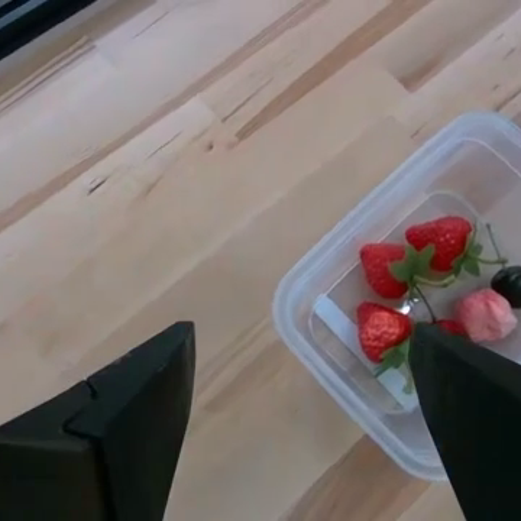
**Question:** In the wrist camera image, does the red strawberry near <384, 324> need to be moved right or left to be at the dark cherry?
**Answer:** right

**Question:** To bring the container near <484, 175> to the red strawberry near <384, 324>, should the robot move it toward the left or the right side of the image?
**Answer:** left

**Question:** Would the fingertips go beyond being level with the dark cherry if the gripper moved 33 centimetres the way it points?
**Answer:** yes

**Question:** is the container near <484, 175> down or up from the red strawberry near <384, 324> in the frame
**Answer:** up

